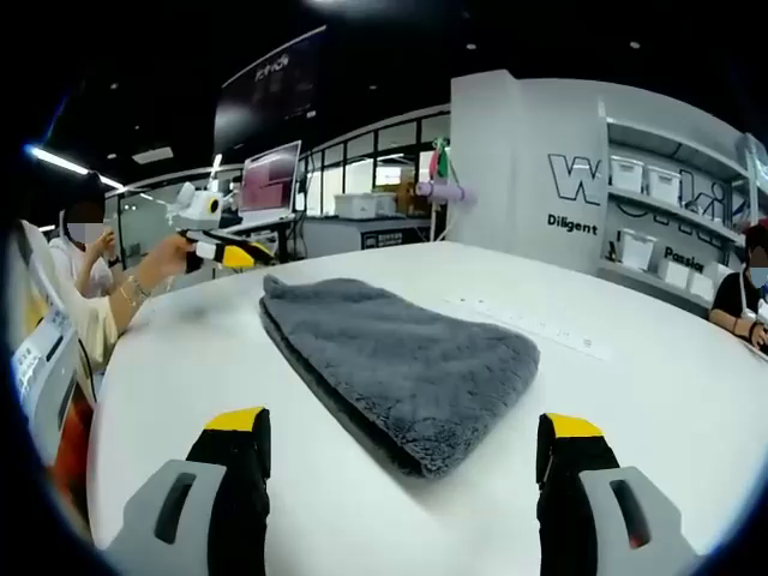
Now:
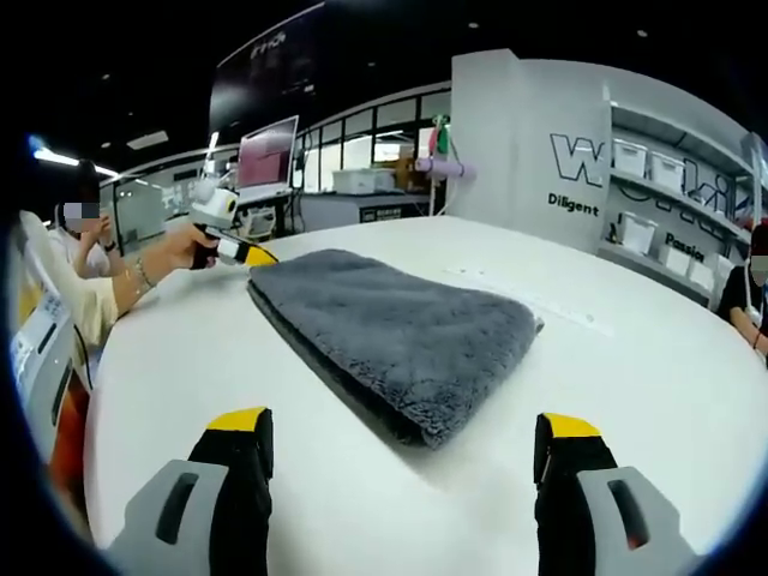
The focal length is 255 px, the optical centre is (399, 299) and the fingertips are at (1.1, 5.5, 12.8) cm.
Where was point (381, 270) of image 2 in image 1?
[390, 302]
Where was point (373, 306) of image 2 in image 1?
[382, 339]
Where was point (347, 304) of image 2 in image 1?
[356, 336]
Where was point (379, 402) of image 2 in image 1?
[383, 436]
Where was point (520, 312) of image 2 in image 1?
[525, 347]
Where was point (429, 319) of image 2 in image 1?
[435, 354]
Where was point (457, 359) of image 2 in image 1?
[461, 396]
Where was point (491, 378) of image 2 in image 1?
[492, 417]
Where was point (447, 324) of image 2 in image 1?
[452, 359]
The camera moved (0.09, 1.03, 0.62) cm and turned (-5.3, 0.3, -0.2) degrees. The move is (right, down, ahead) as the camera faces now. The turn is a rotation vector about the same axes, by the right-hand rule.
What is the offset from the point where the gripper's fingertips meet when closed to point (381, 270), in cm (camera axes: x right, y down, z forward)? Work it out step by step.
Same point in image 1: (390, 302)
Lens distortion: small
Corrected for the turn = (390, 302) rotated by (5.3, -0.3, 0.2) degrees = (389, 278)
Disparity in x = 389 - 381 = 8 px, too small to triangulate
Estimated depth ~ 33.7 cm
Right of the camera = (x - centre x) * depth / focal length = (381 - 399) * 33.7 / 255 = -2.4 cm
Down from the camera = (y - centre y) * depth / focal length = (270 - 299) * 33.7 / 255 = -3.8 cm
From the fingertips = (right, down, depth) - fingertips = (-2.4, -3.8, 33.7) - (1.1, 5.5, 12.8) = (-3.5, -9.3, 20.9) cm
If I closed now, would that point be between the fingertips? no
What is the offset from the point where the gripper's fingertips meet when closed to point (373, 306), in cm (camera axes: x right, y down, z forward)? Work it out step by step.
Same point in image 1: (382, 339)
Lens distortion: small
Corrected for the turn = (382, 339) rotated by (5.3, -0.3, 0.2) degrees = (381, 315)
Disparity in y = 315 - 306 = 9 px, too small to triangulate
Estimated depth ~ 24.7 cm
Right of the camera = (x - centre x) * depth / focal length = (373 - 399) * 24.7 / 255 = -2.5 cm
Down from the camera = (y - centre y) * depth / focal length = (306 - 299) * 24.7 / 255 = 0.7 cm
From the fingertips = (right, down, depth) - fingertips = (-2.5, 0.7, 24.7) - (1.1, 5.5, 12.8) = (-3.6, -4.8, 11.9) cm
If I closed now, would that point be between the fingertips? no
